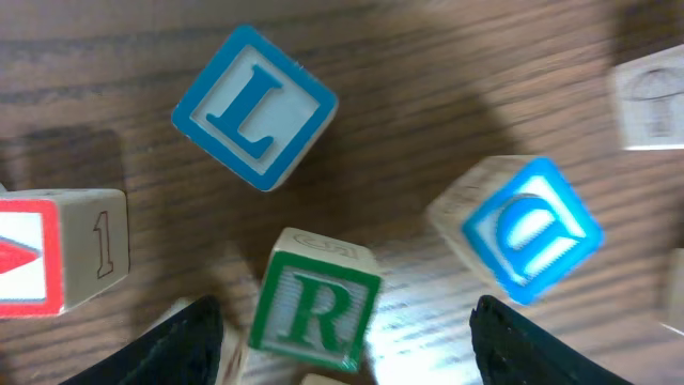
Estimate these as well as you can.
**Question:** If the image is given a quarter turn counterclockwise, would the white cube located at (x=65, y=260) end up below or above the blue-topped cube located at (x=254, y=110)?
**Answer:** below

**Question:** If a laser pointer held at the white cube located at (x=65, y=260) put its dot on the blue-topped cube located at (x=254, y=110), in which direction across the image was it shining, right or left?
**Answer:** right

